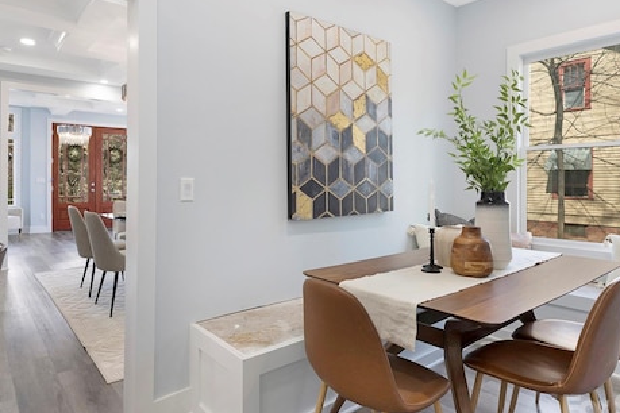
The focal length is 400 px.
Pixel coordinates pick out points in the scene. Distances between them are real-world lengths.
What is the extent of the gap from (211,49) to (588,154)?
302cm

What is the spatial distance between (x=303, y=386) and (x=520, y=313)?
1.08 m

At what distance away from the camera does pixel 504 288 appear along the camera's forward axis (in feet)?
5.63

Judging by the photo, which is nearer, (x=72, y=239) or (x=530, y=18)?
(x=530, y=18)

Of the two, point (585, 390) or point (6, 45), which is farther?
point (6, 45)

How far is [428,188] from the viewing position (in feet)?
11.9

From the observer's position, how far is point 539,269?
2076mm

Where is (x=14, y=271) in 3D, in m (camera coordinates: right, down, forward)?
(-3.79, 0.84, 4.87)

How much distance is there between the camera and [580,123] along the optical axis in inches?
135

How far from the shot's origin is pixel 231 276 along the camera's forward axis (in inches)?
89.1

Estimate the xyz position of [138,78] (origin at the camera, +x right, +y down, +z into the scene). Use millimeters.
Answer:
(-809, -600, 1803)

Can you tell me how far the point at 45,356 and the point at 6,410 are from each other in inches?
25.8

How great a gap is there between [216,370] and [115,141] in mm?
8811

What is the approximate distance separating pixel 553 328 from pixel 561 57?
2.42m

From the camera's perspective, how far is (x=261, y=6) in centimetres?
230

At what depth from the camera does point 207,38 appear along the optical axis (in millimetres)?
2065

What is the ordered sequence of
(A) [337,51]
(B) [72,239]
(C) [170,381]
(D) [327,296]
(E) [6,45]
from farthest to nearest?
(B) [72,239], (E) [6,45], (A) [337,51], (C) [170,381], (D) [327,296]

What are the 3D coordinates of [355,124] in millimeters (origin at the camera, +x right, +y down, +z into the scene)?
(312, -581, 2880)

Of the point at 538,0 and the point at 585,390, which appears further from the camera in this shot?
the point at 538,0

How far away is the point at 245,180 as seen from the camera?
2295 mm

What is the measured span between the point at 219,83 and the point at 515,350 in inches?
73.8

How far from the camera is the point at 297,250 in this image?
2623 millimetres

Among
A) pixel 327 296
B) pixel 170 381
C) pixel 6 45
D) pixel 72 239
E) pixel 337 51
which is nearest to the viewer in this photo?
pixel 327 296
